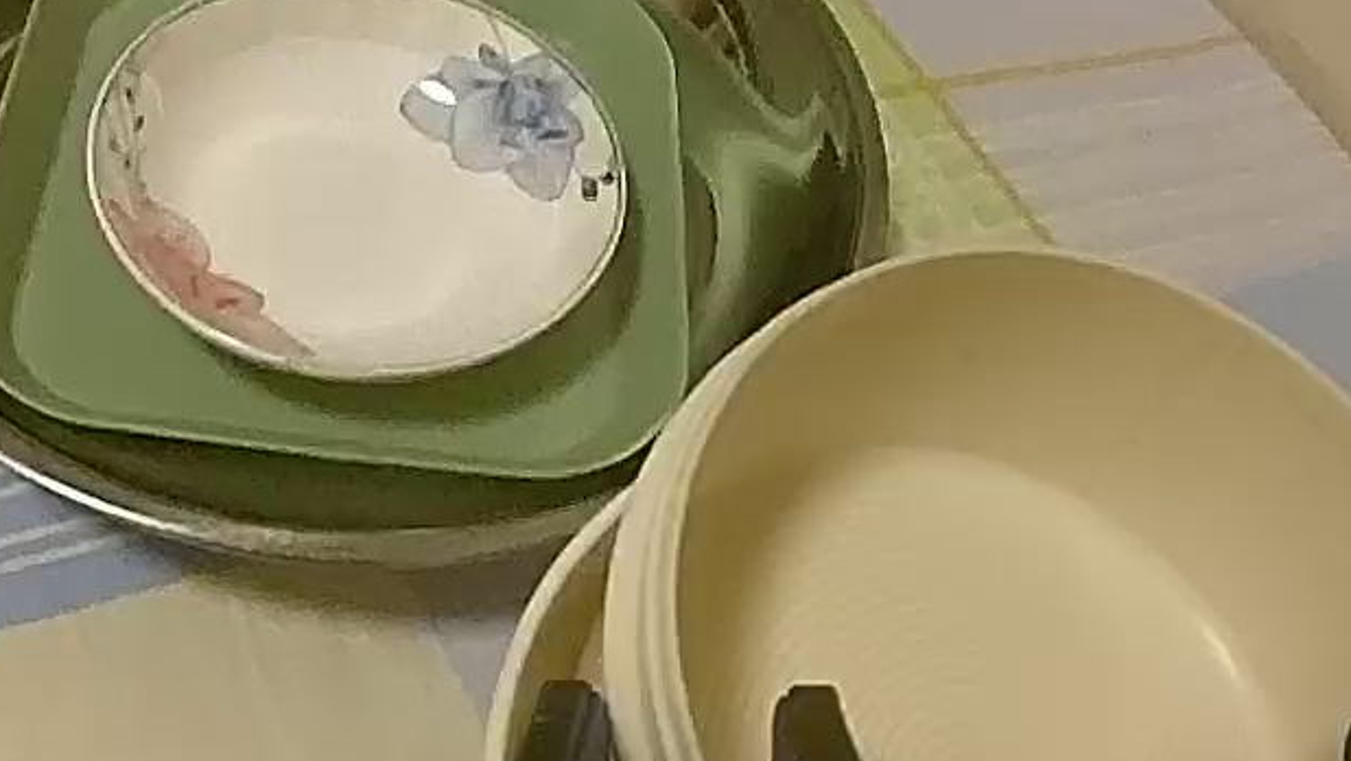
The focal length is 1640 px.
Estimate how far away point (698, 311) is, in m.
0.314
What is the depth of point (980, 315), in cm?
21.0
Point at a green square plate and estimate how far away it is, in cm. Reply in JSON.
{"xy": [55, 315], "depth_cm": 28.4}
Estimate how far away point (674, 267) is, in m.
0.320
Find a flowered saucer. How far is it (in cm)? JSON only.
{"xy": [359, 178], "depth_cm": 32.4}
